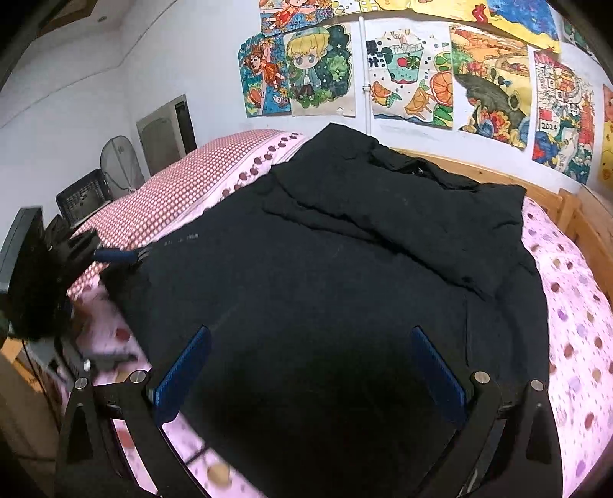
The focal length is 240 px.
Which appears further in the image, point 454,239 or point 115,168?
point 115,168

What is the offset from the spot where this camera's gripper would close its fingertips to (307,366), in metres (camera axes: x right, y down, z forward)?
(-0.002, 0.048, 0.043)

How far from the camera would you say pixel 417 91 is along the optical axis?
510 millimetres

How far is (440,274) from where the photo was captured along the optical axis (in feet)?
0.769

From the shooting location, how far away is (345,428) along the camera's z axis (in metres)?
0.131

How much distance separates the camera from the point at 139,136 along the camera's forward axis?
1422 mm

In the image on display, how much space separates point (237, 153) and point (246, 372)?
0.432 metres

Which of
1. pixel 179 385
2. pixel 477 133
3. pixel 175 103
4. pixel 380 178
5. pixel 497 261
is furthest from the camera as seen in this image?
pixel 175 103

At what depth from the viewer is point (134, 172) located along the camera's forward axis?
166.9 cm

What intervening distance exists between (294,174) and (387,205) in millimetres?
184

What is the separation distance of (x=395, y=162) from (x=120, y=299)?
51.5 centimetres

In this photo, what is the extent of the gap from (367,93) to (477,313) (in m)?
0.703

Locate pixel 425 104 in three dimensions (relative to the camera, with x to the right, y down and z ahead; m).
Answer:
(0.344, -0.455, 0.521)

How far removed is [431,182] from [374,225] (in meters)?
0.143

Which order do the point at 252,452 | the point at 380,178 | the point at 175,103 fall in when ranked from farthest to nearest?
the point at 175,103 > the point at 380,178 > the point at 252,452

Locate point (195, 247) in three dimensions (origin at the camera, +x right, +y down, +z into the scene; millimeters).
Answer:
(-154, -15, 296)

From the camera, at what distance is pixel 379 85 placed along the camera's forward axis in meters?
0.556

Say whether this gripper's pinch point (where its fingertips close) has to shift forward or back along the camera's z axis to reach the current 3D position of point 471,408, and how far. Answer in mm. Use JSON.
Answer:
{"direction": "back", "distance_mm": 79}

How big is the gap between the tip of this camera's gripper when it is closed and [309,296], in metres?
0.103

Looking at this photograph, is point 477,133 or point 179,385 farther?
point 477,133

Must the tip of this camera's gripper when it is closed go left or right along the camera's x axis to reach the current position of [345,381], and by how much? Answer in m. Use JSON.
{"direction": "right", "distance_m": 0.027}

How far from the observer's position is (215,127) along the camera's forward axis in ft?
3.297

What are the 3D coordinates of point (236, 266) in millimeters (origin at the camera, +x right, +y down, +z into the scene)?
(-84, 9, 268)

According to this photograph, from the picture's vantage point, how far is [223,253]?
0.287 m

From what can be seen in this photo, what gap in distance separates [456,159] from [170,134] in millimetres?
1480

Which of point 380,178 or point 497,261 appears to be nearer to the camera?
point 497,261

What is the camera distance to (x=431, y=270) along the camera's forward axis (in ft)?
0.792
